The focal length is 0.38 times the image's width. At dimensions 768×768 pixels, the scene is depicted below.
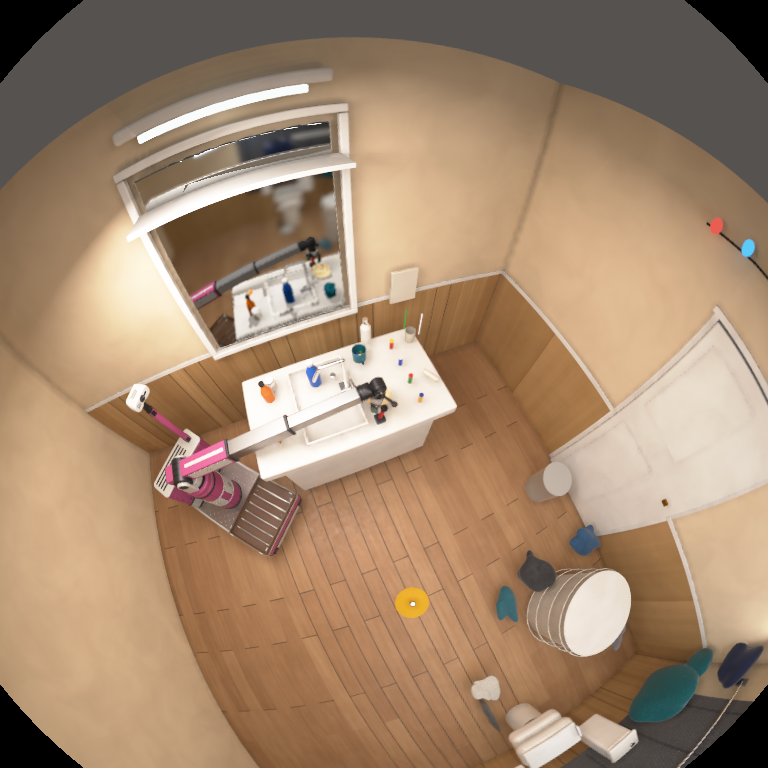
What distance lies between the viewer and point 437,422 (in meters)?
2.575

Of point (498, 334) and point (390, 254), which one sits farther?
point (498, 334)

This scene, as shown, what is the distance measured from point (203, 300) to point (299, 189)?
0.786 m

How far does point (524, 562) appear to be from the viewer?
5.716ft

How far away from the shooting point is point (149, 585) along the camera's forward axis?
1.417 meters

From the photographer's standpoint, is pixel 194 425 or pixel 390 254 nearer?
pixel 390 254

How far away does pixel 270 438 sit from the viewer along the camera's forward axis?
135.4 centimetres

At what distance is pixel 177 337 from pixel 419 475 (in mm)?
2065

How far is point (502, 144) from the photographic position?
4.054 ft

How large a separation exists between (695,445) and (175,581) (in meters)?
3.895

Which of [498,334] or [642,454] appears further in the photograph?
[498,334]

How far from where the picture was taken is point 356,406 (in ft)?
5.523

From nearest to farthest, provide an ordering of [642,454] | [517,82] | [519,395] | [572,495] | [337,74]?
1. [337,74]
2. [517,82]
3. [642,454]
4. [572,495]
5. [519,395]

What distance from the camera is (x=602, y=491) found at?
69.78 inches

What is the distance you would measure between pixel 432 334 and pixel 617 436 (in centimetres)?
179.4

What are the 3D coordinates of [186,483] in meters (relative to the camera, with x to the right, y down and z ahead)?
(-1.100, 0.554, 1.315)

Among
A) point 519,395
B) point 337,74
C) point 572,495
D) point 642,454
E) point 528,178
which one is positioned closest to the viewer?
point 337,74

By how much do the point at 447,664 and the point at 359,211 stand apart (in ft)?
10.332

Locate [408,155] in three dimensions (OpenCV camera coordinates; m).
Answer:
(0.126, -1.171, 1.186)

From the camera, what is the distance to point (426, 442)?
2476mm

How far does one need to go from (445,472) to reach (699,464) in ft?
6.339

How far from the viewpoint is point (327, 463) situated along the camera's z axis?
186.5cm

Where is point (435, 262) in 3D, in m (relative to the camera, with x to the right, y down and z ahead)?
(0.362, -0.854, 1.924)
